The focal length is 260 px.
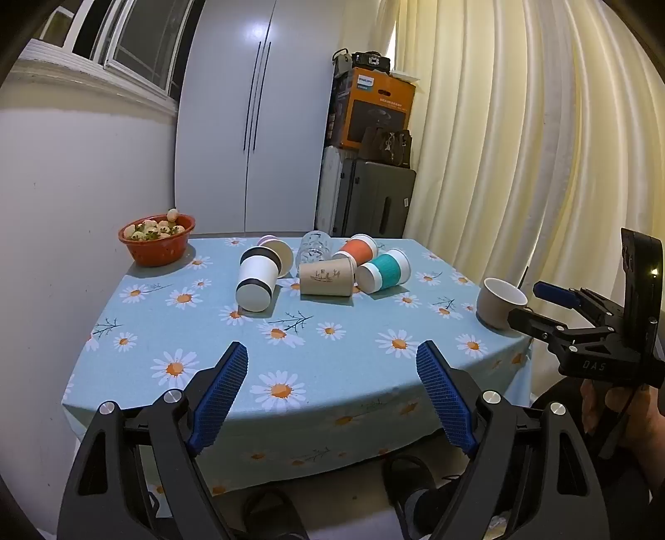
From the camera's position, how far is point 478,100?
878 mm

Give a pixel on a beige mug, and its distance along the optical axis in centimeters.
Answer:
[498, 302], 38.9 centimeters

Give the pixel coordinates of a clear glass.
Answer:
(315, 245)

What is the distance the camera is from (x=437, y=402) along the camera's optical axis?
0.092m

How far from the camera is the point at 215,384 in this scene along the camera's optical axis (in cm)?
8.5

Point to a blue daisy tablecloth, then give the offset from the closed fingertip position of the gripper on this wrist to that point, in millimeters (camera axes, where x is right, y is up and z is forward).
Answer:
(332, 357), offset (-2, -68, 193)

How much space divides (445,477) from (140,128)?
1.726 metres

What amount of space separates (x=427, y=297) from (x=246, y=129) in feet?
5.096

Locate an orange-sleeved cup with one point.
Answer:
(358, 250)

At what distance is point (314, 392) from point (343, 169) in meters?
1.462

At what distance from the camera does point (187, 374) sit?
0.253 metres

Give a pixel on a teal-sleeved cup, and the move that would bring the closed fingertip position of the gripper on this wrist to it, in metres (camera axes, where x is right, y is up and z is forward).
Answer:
[384, 270], offset (0.091, 0.049, 0.333)

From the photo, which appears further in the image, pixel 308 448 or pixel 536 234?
pixel 536 234

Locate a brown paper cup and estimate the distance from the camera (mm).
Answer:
(326, 277), 420 mm

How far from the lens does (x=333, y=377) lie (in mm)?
293

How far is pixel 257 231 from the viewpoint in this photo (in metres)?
1.786

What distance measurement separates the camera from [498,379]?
1.310 feet

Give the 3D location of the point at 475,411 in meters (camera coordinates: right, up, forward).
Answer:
(0.049, -0.046, 0.071)

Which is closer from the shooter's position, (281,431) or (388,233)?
(281,431)

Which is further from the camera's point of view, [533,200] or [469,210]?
[469,210]

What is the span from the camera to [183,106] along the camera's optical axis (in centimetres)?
116.3

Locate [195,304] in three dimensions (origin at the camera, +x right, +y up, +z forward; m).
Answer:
(-0.226, -0.043, 0.372)

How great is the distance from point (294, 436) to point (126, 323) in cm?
29.8
